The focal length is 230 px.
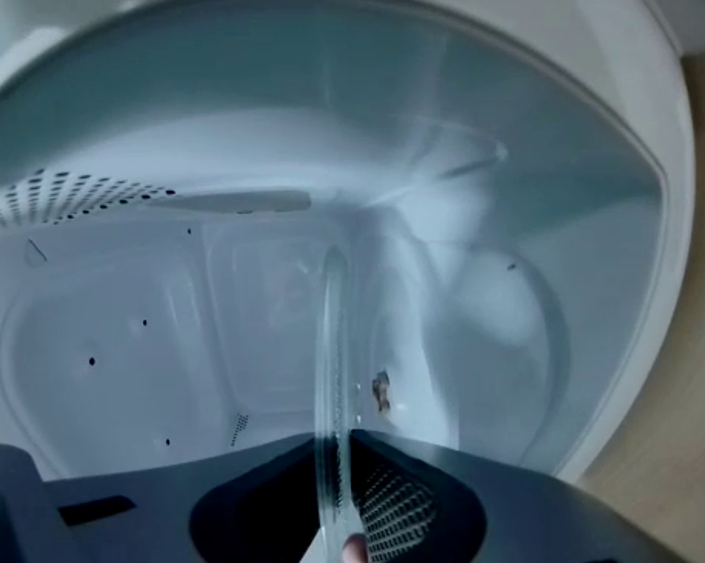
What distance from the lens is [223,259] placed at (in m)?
0.247

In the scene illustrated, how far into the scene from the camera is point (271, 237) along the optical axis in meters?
0.255

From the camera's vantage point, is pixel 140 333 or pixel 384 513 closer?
pixel 384 513

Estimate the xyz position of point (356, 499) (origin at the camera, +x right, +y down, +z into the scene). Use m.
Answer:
(0.003, 0.104, 0.083)

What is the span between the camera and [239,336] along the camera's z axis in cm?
27.1

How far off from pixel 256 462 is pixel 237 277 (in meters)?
0.230

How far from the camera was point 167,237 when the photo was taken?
177 mm

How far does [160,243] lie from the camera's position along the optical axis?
170 mm

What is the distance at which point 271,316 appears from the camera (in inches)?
10.88

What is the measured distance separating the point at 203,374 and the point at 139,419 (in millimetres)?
107

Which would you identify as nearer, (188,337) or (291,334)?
(188,337)

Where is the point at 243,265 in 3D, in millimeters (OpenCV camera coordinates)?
(-126, -21, 257)

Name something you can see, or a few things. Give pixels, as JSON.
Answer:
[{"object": "clear round glass plate", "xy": [331, 342]}]

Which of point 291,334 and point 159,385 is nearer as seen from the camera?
point 159,385

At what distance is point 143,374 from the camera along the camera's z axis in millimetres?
142

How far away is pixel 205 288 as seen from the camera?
239mm

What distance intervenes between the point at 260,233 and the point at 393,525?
0.270 metres

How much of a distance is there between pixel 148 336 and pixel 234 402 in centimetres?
18.1
